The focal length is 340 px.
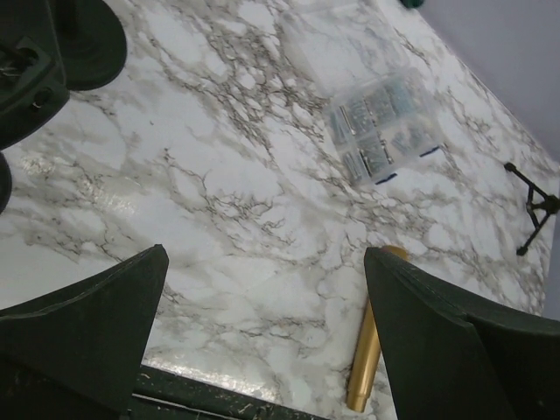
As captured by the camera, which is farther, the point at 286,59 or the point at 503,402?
the point at 286,59

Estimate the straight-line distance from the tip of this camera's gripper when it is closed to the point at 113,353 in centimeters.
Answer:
6.9

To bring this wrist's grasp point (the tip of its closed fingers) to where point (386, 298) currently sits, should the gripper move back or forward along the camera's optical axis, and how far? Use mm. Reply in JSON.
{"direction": "back", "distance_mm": 29}

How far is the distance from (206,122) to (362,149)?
9.49 inches

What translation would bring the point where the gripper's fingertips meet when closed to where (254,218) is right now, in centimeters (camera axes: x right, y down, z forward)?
(-2.9, -1.4, 28.6)

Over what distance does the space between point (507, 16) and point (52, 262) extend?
787 millimetres

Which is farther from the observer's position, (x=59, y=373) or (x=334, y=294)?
(x=334, y=294)

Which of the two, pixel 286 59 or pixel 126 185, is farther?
pixel 286 59

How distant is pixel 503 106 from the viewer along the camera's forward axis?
762mm

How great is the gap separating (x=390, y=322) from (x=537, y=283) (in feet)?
2.784

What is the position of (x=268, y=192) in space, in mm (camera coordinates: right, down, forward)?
(-18, -28, 448)

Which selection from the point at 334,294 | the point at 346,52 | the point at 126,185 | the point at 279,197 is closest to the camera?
the point at 126,185

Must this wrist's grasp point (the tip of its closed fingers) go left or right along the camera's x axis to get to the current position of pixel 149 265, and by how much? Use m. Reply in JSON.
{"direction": "left", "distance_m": 0.044}

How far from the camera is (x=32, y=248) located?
1.051 feet

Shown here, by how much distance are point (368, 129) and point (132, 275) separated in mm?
483

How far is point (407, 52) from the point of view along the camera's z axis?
614mm

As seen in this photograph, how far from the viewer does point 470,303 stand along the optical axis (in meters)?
0.085

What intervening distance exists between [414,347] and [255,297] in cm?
34.5

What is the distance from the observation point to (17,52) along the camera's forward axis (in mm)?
88

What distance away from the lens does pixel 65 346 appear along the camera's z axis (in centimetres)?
8.0

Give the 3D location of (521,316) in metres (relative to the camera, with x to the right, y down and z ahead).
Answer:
(0.053, 0.023, 0.076)

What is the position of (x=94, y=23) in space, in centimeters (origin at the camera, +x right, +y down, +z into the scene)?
(-19.4, -19.7, 34.9)

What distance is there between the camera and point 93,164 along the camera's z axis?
1.152 feet

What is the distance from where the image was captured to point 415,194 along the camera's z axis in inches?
23.12

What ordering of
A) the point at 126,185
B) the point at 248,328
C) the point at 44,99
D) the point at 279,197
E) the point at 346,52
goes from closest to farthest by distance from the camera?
1. the point at 44,99
2. the point at 126,185
3. the point at 248,328
4. the point at 279,197
5. the point at 346,52

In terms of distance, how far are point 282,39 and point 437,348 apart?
1.604ft

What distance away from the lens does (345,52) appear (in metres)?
0.539
